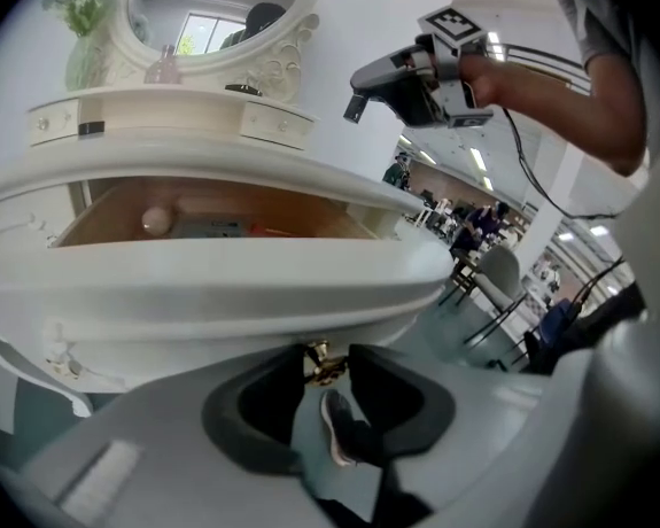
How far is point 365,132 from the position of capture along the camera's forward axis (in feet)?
2.013

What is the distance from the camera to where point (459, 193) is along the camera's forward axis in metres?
4.278

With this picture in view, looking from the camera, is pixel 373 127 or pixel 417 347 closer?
pixel 373 127

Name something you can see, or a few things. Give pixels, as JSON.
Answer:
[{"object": "drawer", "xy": [183, 300]}]

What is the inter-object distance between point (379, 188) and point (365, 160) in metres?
0.635

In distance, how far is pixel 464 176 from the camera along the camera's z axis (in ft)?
13.805

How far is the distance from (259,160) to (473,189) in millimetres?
6166

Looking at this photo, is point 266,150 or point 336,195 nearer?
point 266,150

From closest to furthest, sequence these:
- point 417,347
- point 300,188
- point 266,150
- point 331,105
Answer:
1. point 266,150
2. point 300,188
3. point 331,105
4. point 417,347

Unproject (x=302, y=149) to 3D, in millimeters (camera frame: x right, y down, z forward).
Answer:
(-71, -301, 401)

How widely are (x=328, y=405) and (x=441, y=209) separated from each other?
5.849 metres

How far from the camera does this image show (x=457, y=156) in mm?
3677

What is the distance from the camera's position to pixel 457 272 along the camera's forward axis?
235.3 cm

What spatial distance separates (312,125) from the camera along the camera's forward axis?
14.29 inches

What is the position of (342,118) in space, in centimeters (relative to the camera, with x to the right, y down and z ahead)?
(5.0, -53.7, 52.4)

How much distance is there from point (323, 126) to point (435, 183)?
18.643 ft

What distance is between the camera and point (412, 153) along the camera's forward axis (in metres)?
4.293

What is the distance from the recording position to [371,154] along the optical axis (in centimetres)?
71.1
